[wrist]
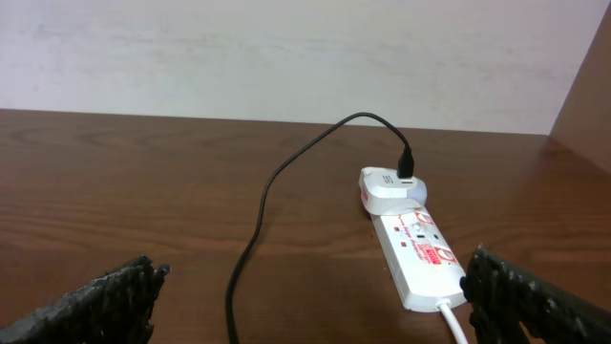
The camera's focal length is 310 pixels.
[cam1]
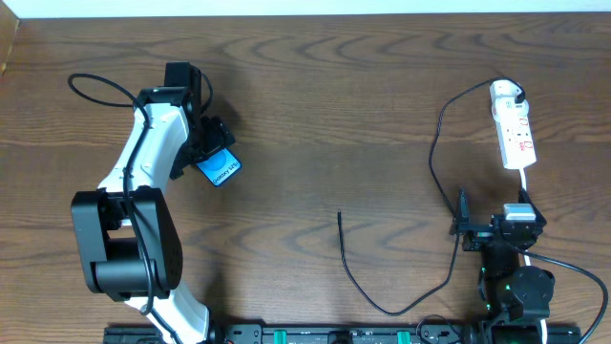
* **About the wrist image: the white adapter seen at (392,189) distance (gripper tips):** 26.3 cm
